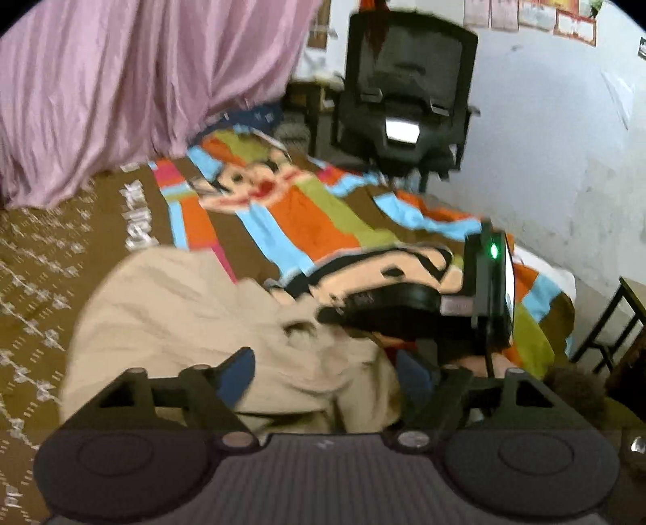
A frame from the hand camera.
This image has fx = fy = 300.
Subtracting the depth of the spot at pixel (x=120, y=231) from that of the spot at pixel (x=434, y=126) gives three hundred fifty millimetres.
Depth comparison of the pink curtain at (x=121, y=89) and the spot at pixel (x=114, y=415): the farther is the pink curtain at (x=121, y=89).
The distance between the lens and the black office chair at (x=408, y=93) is eight hundred forty-nine millimetres.
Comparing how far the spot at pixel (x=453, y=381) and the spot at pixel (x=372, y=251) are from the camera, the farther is the spot at pixel (x=372, y=251).
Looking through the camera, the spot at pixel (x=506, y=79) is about one thousand three hundred ninety-eight millimetres away.
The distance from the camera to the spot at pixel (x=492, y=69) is one thousand four hundred thirty millimetres.
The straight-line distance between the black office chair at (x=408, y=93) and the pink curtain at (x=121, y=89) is one thousand one hundred seven millimetres.
